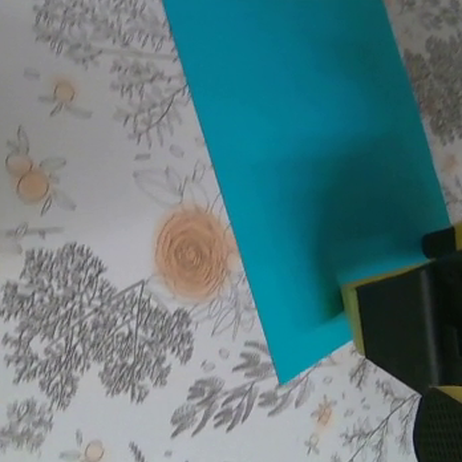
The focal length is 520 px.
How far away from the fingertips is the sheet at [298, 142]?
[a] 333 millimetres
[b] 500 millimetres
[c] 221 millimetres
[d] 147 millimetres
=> [c]
